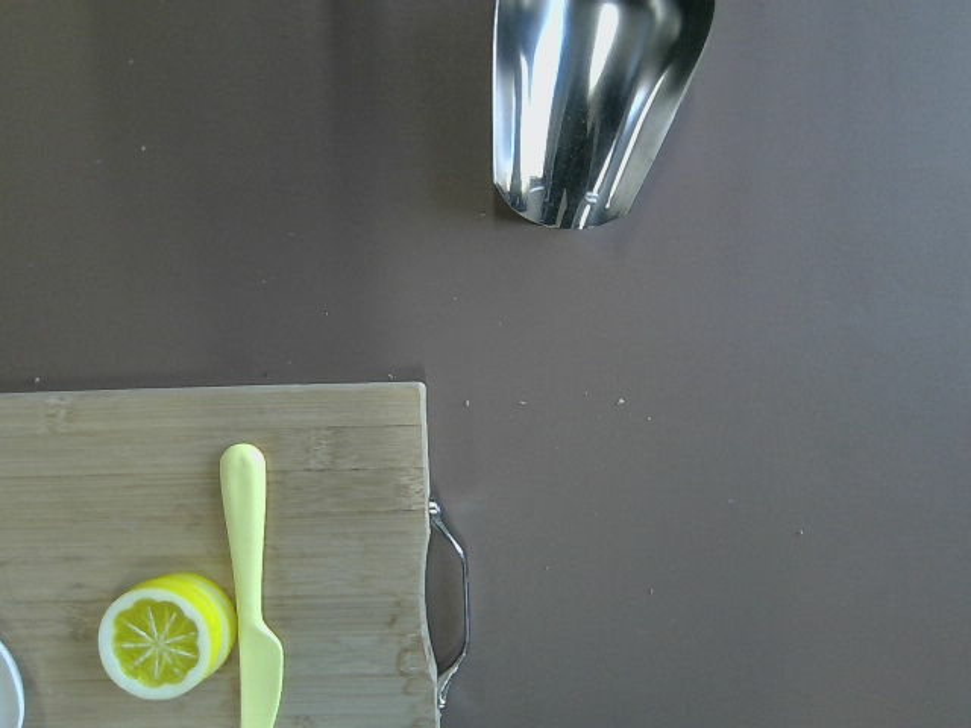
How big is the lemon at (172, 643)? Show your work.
True size: about 5.8 cm
Edge pixels: (135, 587), (199, 683)
Size in pixels = sqrt((199 - 135)^2 + (683 - 587)^2) = 115 px
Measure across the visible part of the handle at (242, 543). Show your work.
True size: about 9.3 cm
Edge pixels: (242, 443), (242, 619)
Size in pixels = 619 - 443 = 176 px
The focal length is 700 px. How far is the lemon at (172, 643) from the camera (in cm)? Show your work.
Depth = focal length * true size / size in pixels = 700 * 5.8 / 115 = 35.3 cm
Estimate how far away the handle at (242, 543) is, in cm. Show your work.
Depth = focal length * true size / size in pixels = 700 * 9.3 / 176 = 37.0 cm
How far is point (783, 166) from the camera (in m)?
0.36
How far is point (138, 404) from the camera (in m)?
0.35
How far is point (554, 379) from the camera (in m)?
0.37
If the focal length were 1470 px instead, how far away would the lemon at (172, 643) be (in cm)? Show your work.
Depth = focal length * true size / size in pixels = 1470 * 5.8 / 115 = 74.1 cm
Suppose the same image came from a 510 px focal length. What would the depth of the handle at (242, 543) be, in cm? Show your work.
Depth = focal length * true size / size in pixels = 510 * 9.3 / 176 = 26.9 cm
